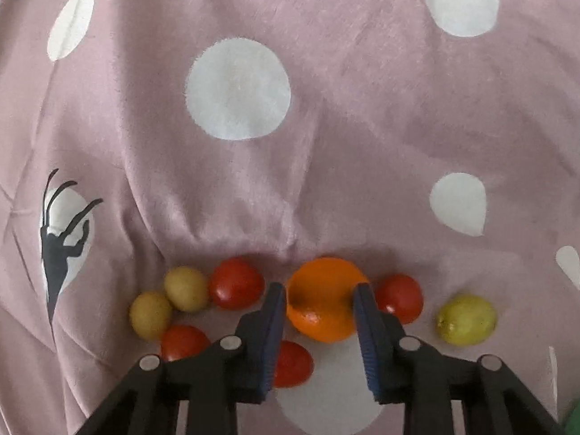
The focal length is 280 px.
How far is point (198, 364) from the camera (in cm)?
6.8
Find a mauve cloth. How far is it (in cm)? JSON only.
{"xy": [396, 104], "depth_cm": 16.9}
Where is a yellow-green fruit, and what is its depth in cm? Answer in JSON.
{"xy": [468, 318], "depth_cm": 14.2}
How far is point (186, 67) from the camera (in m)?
0.13
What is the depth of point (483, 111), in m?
0.16
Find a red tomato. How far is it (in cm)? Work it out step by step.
Position in the image: (237, 282)
Endpoints: (216, 267), (253, 303)
Size in the image = √((253 − 216)² + (303 − 267)²) = 52 px
Actual size ≈ 2.8 cm
Depth = focal length × actual size ÷ size in the image = 280 × 2.8 ÷ 52 = 15.1 cm
